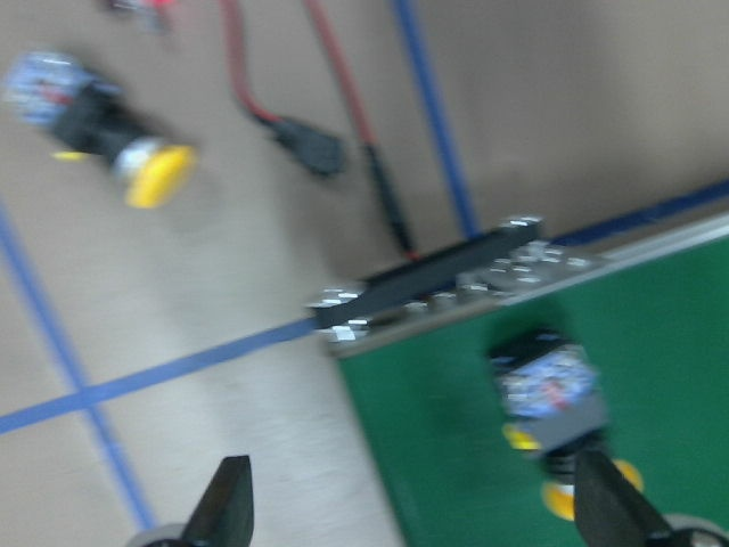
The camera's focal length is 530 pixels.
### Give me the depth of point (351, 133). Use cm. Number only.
28

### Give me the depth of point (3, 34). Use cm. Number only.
26

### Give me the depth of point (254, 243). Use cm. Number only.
29

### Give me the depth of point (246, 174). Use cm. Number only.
28

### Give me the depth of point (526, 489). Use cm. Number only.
25

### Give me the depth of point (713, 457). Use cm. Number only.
26

